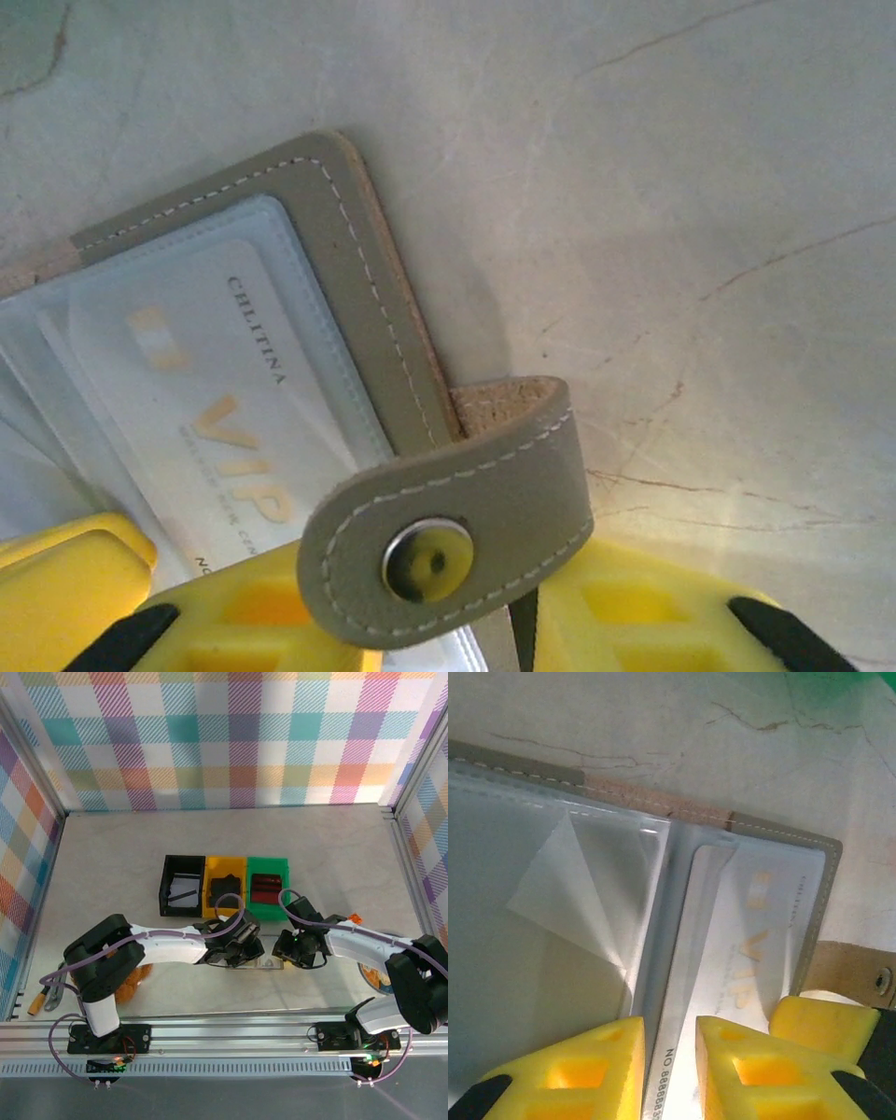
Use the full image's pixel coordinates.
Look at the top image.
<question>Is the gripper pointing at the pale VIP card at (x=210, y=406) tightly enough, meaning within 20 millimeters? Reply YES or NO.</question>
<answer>NO</answer>
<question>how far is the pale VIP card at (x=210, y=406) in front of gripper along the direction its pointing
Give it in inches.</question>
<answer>0.4 inches</answer>
